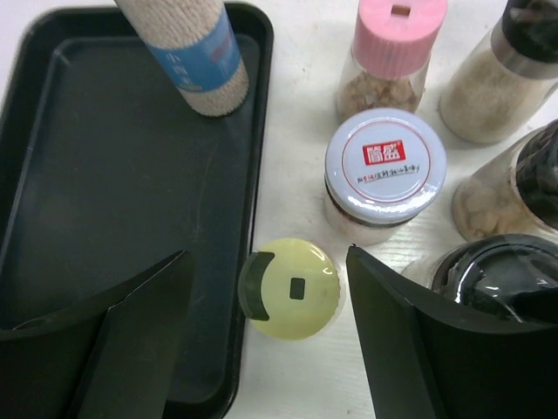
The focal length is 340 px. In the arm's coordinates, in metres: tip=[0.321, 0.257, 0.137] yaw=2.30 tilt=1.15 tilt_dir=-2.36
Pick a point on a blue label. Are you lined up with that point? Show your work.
Blue label: pixel (198, 67)
Going straight down, the gripper lands at: (273, 260)
Error right in the image ≈ -0.056 m
Error up in the image ≈ 0.138 m
Image right, in the arm's axes = (cos(yaw), sin(yaw)) = (cos(2.30), sin(2.30)) = (-0.666, 0.746)
Image up, in the arm's axes = (-sin(yaw), cos(yaw)) = (-0.746, -0.666)
Move = error right × image right + error up × image up = -0.056 × (-0.666, 0.746) + 0.138 × (-0.746, -0.666) = (-0.066, -0.134) m
Target = tip + move = (0.321, 0.257) + (-0.066, -0.134) = (0.255, 0.123) m
Length of the move = √((-0.066)² + (-0.134)²) = 0.149 m
Lined up (within 0.02 m)? 0.149 ≥ 0.02, so no
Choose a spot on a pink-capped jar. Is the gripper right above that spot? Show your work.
Pink-capped jar: pixel (396, 30)
Going straight down, the gripper lands at: (273, 260)
Error right in the image ≈ 0.067 m
Error up in the image ≈ 0.117 m
Image right, in the arm's axes = (cos(yaw), sin(yaw)) = (cos(2.30), sin(2.30)) = (-0.666, 0.746)
Image up, in the arm's axes = (-sin(yaw), cos(yaw)) = (-0.746, -0.666)
Move = error right × image right + error up × image up = 0.067 × (-0.666, 0.746) + 0.117 × (-0.746, -0.666) = (-0.132, -0.028) m
Target = tip + move = (0.321, 0.257) + (-0.132, -0.028) = (0.189, 0.229) m
Length of the move = √((-0.132)² + (-0.028)²) = 0.135 m
Lined up (within 0.02 m)? 0.135 ≥ 0.02, so no
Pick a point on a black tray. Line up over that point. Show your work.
Black tray: pixel (119, 178)
Going straight down, the gripper lands at: (273, 260)
Error right in the image ≈ -0.152 m
Error up in the image ≈ 0.091 m
Image right, in the arm's axes = (cos(yaw), sin(yaw)) = (cos(2.30), sin(2.30)) = (-0.666, 0.746)
Image up, in the arm's axes = (-sin(yaw), cos(yaw)) = (-0.746, -0.666)
Move = error right × image right + error up × image up = -0.152 × (-0.666, 0.746) + 0.091 × (-0.746, -0.666) = (0.033, -0.174) m
Target = tip + move = (0.321, 0.257) + (0.033, -0.174) = (0.354, 0.083) m
Length of the move = √(0.033² + (-0.174)²) = 0.177 m
Lined up to begin with (within 0.02 m)? 0.177 ≥ 0.02, so no
